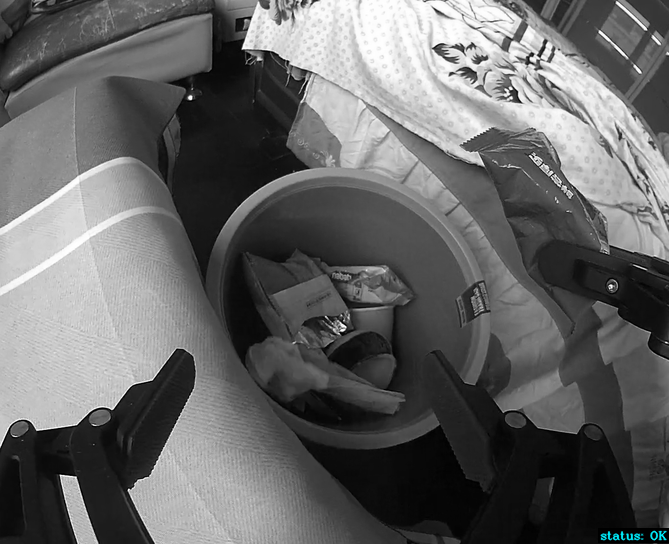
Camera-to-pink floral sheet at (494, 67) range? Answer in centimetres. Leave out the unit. 23.8
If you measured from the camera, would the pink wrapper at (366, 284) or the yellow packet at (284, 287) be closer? yellow packet
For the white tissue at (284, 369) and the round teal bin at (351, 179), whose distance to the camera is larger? round teal bin
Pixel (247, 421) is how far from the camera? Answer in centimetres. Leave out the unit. 12.9
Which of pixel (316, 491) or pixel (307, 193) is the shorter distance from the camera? pixel (316, 491)
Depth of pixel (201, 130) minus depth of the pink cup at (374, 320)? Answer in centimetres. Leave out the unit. 52.1
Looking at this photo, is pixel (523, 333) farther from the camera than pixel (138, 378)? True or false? true
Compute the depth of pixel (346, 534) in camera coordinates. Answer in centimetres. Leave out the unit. 11.7
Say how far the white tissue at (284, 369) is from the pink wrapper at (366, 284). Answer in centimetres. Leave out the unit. 14.9
